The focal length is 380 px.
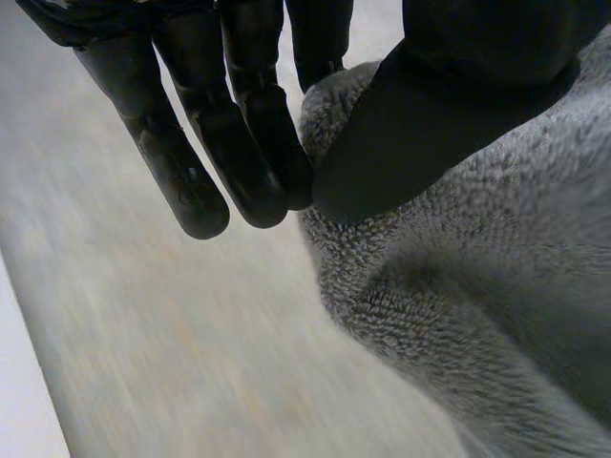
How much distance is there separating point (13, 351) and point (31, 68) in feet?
1.952

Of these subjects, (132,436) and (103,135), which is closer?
(132,436)

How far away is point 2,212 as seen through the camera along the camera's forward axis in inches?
27.26

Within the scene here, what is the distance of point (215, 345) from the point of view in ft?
1.971

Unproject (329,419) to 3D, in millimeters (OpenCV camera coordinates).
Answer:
(35, 278, 554)

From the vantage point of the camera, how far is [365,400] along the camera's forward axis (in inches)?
22.06

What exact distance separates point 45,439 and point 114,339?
0.158 metres

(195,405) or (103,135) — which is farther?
(103,135)

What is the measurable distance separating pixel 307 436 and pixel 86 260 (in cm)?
47.6

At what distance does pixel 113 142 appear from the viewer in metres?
0.736

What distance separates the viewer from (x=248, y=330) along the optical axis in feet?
1.990

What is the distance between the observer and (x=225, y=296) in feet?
2.061

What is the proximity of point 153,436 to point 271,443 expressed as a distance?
0.180 m

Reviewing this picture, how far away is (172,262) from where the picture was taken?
652 millimetres

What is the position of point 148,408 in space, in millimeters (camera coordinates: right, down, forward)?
(-243, 273, 573)

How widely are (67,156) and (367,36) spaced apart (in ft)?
2.188

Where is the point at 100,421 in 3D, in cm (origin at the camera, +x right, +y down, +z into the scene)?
(-31.6, 29.1, 57.0)

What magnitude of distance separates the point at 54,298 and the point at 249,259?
0.340 m

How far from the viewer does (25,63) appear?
79.9cm

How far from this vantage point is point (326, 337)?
0.596 m
